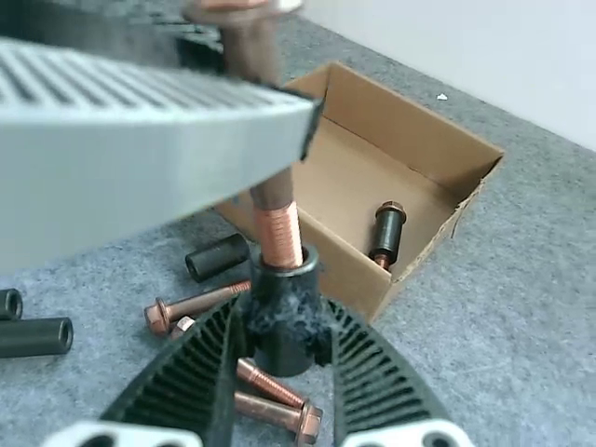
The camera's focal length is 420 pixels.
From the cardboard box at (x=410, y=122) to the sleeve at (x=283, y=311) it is 25 centimeters.
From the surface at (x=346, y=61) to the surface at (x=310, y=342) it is 43 centimeters.
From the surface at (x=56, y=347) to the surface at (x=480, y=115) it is 41 centimeters.
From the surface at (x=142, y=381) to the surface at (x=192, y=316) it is 15 centimeters.
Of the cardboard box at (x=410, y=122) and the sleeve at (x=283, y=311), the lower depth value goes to the sleeve.
